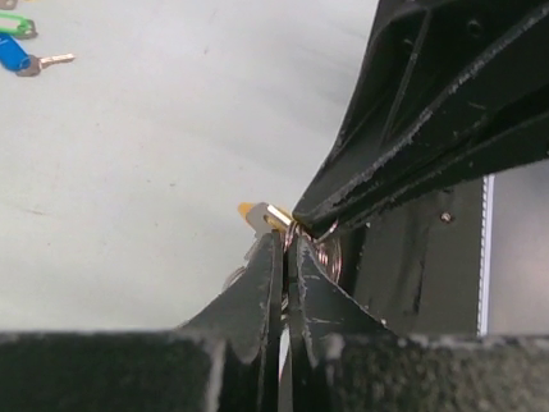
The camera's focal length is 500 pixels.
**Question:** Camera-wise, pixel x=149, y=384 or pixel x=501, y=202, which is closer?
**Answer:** pixel x=149, y=384

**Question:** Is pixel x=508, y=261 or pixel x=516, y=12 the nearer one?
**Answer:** pixel x=516, y=12

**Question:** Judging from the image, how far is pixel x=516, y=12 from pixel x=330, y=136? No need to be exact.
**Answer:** 377 mm

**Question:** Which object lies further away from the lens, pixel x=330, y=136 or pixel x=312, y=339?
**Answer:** pixel x=330, y=136

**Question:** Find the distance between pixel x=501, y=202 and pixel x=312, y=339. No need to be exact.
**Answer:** 497 mm

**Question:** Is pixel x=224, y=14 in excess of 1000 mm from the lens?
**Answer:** no

